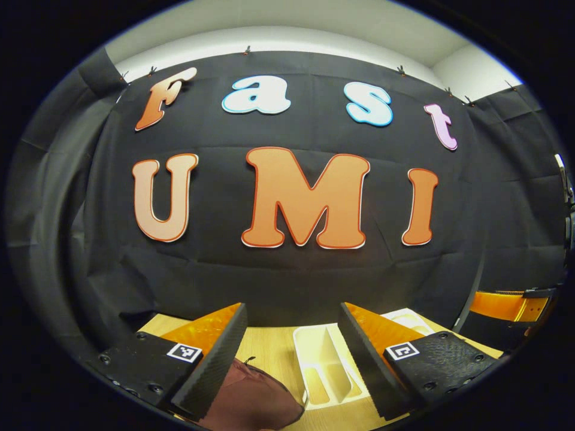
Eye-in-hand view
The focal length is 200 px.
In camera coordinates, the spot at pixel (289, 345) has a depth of 20.1 in.
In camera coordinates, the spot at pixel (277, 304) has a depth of 23.0 in.
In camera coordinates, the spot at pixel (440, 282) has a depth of 25.2 in.
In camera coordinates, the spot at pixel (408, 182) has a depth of 22.2 in.
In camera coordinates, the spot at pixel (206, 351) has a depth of 2.5 in.
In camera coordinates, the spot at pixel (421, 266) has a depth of 24.2 in.
